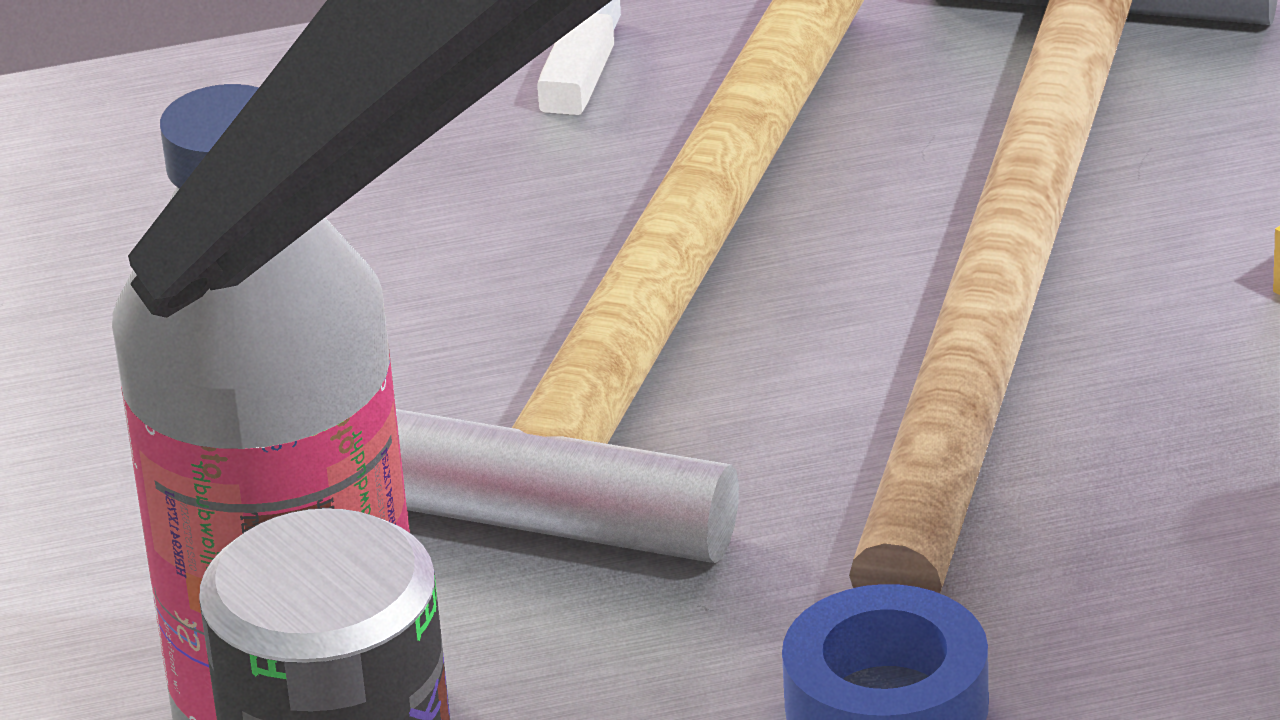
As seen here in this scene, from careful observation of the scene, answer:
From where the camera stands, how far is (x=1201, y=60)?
1.422 metres

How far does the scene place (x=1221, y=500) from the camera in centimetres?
124.0

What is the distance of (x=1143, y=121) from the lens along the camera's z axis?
54.94 inches

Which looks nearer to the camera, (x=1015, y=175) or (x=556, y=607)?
(x=556, y=607)

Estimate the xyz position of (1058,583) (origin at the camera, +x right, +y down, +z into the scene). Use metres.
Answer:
(0.112, 0.060, 1.215)

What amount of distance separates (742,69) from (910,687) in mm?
291

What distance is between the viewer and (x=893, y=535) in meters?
1.195

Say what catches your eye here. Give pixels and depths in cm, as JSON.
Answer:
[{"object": "plug", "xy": [578, 63], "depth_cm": 141.8}]

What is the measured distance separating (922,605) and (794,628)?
0.034m

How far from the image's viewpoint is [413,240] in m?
1.366

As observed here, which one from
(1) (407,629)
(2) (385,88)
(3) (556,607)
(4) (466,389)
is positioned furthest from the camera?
(4) (466,389)

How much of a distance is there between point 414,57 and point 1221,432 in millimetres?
576

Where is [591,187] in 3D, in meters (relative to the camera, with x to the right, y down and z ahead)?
(-0.015, -0.052, 1.383)

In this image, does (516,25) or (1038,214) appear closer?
(516,25)

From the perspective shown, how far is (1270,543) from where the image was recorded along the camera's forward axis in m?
1.224

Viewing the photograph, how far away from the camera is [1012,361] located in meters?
1.274

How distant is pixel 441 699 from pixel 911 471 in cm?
22.2

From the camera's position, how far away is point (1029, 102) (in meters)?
1.363
